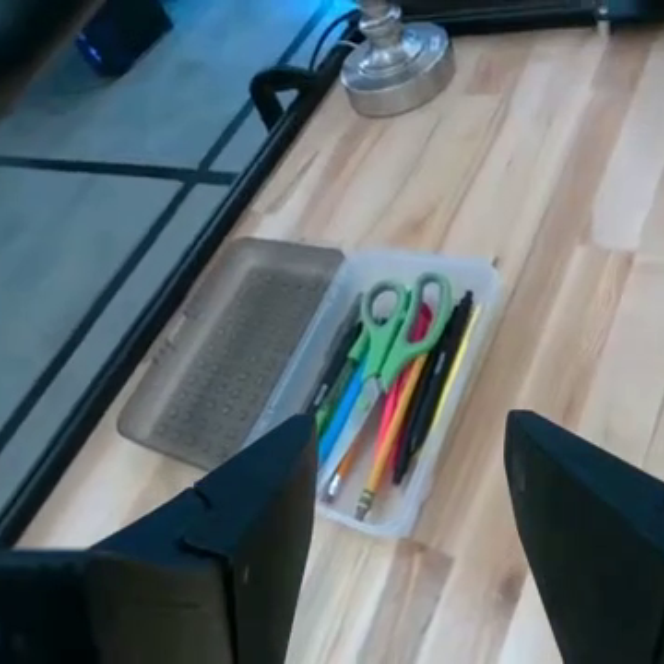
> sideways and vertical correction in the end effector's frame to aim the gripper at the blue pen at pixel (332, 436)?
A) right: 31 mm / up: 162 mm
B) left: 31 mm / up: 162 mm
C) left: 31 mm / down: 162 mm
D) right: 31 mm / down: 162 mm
C)
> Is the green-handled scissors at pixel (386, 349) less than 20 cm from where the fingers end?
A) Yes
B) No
B)
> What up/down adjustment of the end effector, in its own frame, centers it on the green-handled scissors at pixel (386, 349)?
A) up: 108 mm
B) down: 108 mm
B)
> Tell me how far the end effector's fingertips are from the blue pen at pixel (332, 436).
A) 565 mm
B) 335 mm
B)
